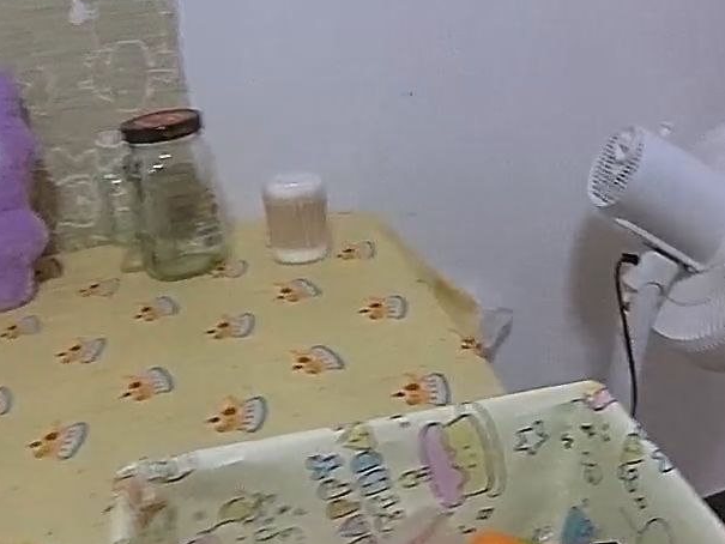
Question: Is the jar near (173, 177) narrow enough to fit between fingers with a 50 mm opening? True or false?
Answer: False

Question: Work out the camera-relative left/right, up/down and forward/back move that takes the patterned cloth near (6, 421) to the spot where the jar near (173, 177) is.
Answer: Right: 99 mm; up: 197 mm; forward: 132 mm

